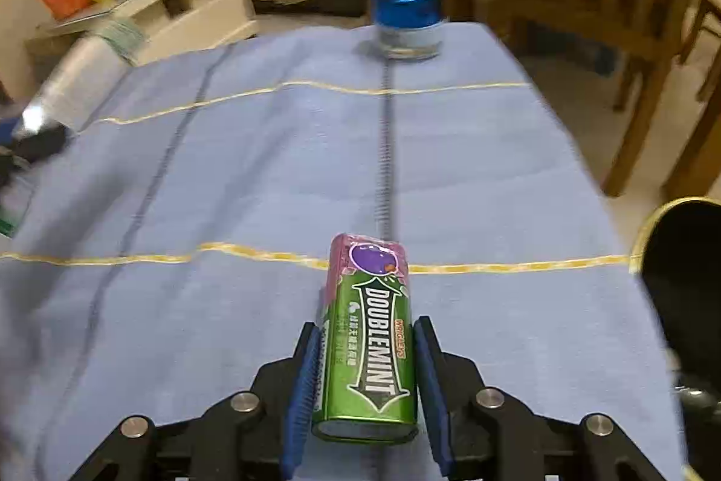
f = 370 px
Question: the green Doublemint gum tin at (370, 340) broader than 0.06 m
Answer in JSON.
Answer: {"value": false}

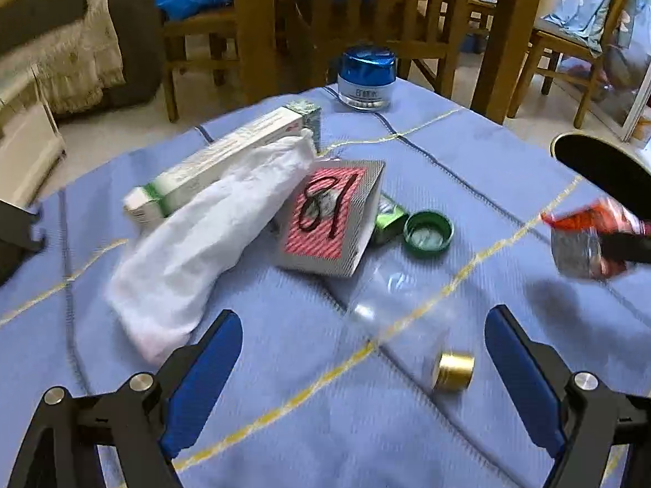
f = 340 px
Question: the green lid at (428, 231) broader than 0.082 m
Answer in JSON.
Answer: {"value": false}

